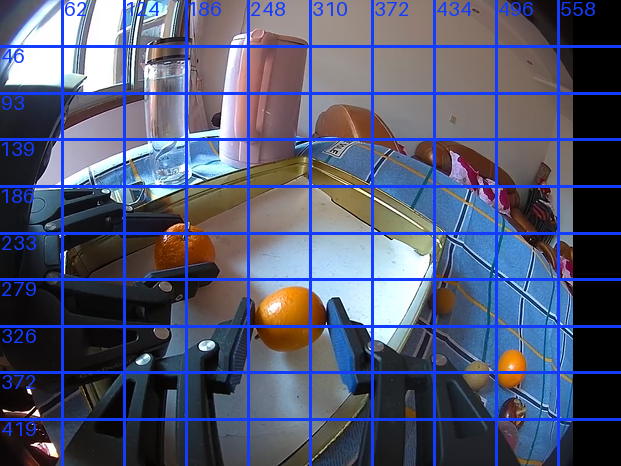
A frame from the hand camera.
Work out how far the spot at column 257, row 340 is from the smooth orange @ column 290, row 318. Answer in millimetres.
Somewhere around 47 millimetres.
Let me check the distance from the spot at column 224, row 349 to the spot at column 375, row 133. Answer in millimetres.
roughly 1271 millimetres
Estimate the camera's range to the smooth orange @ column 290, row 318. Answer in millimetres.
100 millimetres.
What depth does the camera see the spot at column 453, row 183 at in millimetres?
Estimated at 275 millimetres.
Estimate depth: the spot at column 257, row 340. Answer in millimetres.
132 millimetres from the camera.
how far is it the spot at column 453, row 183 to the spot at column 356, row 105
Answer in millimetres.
Looks like 2178 millimetres.
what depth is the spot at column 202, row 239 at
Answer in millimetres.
About 144 millimetres from the camera.
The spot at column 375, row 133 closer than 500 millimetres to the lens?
no
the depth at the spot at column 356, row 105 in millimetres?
Close to 1893 millimetres.
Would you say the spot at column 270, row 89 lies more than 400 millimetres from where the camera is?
no
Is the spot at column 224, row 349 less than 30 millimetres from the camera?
no
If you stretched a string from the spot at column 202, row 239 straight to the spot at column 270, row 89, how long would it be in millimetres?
The distance is about 238 millimetres.
